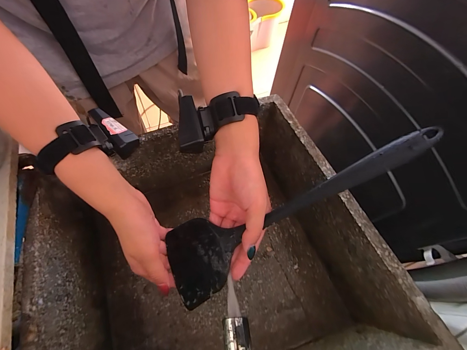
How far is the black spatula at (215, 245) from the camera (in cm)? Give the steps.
Edges: (182, 301), (439, 127)
Real size ≈ 34.7 cm
Size in pixels = sqrt((439 - 182)^2 + (301 - 127)^2) = 310 px
Focal length ≈ 230 px
Distance = focal length * real size / size in pixels = 230 * 34.7 / 310 = 25.7 cm
